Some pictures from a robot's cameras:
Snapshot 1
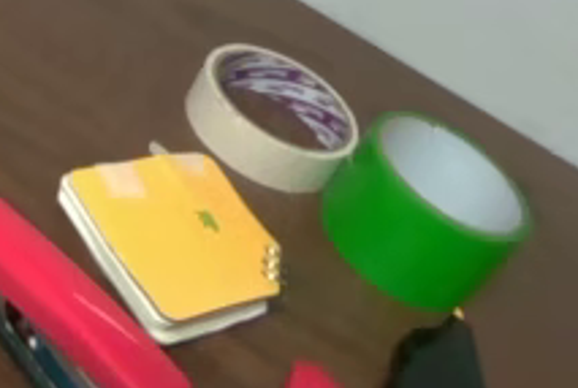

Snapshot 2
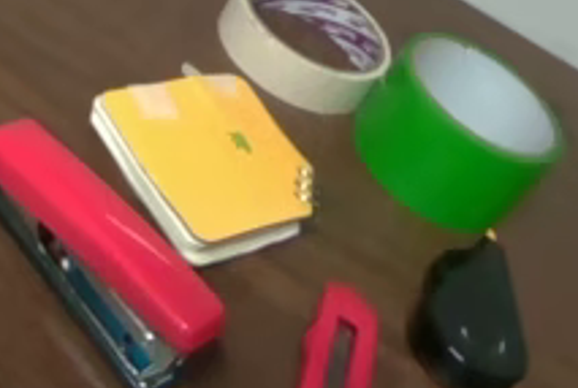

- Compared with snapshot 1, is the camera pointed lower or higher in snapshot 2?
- Lower
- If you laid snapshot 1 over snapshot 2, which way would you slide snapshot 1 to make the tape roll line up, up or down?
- Up
